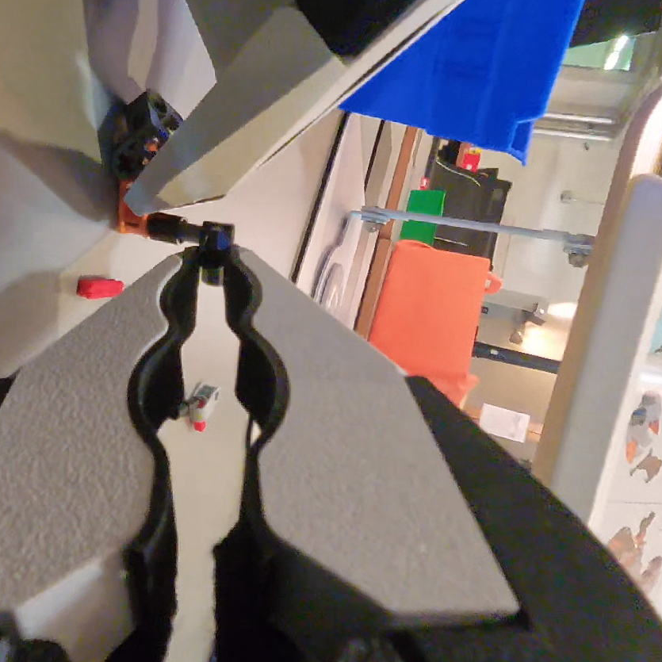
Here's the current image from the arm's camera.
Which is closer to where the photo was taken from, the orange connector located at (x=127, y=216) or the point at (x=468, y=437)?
the point at (x=468, y=437)
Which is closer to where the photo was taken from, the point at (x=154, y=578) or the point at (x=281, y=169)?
the point at (x=154, y=578)
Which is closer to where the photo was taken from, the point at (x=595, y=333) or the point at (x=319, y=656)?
the point at (x=319, y=656)
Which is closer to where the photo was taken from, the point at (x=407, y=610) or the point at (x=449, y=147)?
the point at (x=407, y=610)
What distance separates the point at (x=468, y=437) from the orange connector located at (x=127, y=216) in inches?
4 inches
